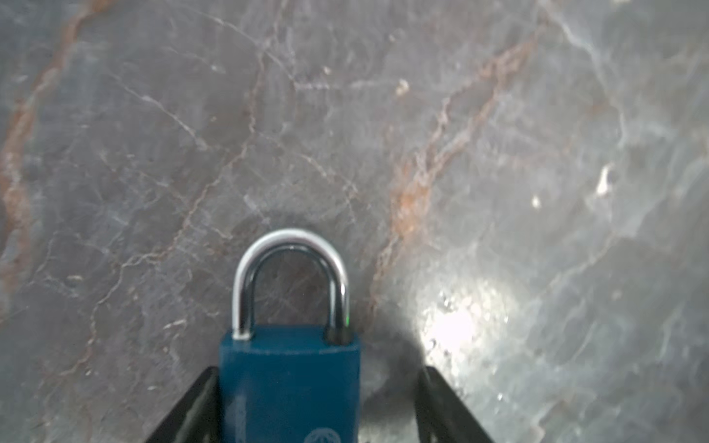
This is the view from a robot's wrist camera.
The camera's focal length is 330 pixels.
What distance is there between pixel (x=134, y=219) and the blue padlock at (x=288, y=405) (millimeters)? Roughly is fine. Format: JSON Answer: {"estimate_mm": 64}
How far does the camera sit from the blue padlock at (x=288, y=405) (millimeters)? Roughly is fine. Format: JSON Answer: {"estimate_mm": 83}
Which one is deeper in the image, pixel (x=66, y=159) or pixel (x=625, y=203)? Format: JSON Answer: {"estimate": "pixel (x=625, y=203)"}
